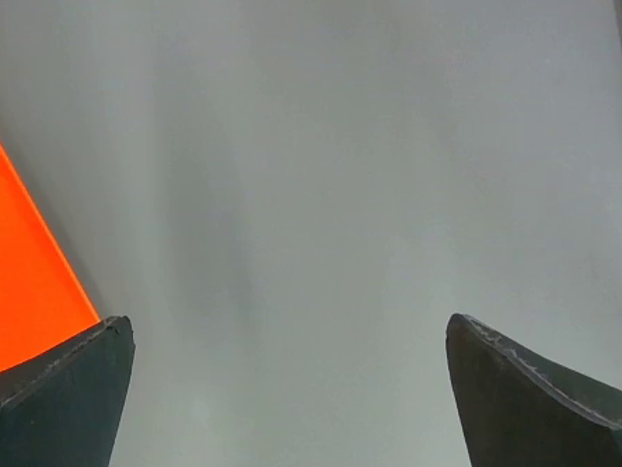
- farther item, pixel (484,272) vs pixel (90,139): pixel (484,272)
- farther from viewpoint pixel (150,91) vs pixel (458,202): pixel (458,202)
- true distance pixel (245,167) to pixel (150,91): 6.8 cm
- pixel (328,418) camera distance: 33.3 cm
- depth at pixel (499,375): 11.1 cm
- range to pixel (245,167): 32.3 cm
